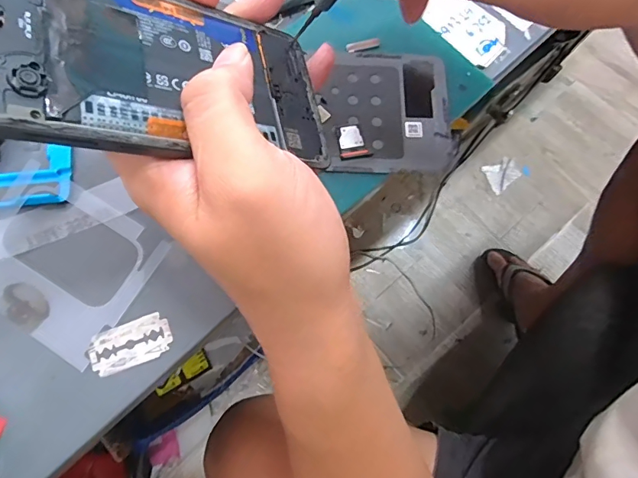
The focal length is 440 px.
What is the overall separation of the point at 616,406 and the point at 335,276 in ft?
1.048

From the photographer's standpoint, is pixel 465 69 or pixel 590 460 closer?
pixel 465 69

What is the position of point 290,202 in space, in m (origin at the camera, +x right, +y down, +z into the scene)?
(-0.010, -0.012, 0.146)

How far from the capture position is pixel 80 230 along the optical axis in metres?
0.233

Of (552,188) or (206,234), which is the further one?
(552,188)

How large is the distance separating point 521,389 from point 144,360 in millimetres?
514

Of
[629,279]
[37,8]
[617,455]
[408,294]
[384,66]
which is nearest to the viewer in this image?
[37,8]

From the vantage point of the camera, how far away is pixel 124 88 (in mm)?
142

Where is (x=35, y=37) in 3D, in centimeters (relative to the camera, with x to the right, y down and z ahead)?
(-9.0, -6.4, 12.6)

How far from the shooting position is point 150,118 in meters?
0.145

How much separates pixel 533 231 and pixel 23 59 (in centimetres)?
107.5

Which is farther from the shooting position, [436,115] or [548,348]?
[548,348]

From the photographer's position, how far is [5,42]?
0.120 metres

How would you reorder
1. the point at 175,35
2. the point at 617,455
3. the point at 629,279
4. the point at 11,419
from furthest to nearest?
the point at 629,279, the point at 617,455, the point at 11,419, the point at 175,35

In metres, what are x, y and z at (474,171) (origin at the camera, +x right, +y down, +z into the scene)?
(0.346, -0.156, 1.048)

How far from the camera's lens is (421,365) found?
3.154 ft

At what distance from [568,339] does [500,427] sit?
0.448 ft

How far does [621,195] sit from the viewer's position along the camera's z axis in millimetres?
599

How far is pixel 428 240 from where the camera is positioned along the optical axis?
3.331ft

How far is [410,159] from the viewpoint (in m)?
0.247

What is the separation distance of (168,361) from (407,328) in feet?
2.621

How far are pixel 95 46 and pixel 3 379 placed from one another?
0.176 meters

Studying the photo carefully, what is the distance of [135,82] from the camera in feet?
0.479
